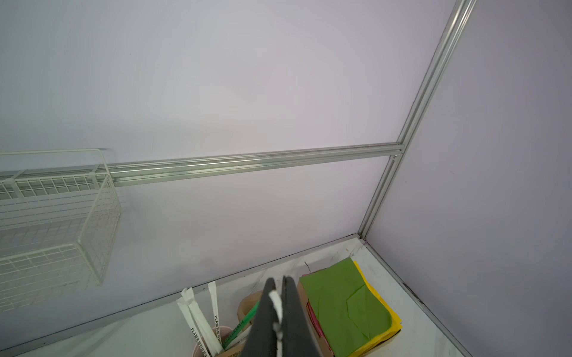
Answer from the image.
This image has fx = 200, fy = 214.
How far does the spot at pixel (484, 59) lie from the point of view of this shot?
48.9 cm
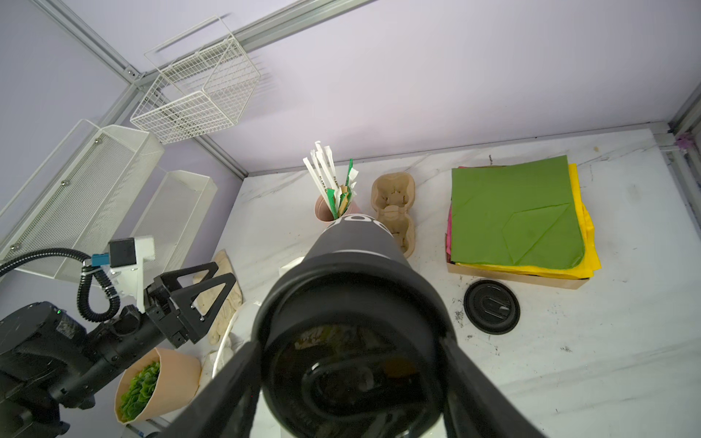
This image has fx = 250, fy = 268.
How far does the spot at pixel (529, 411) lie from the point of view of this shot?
37.5 cm
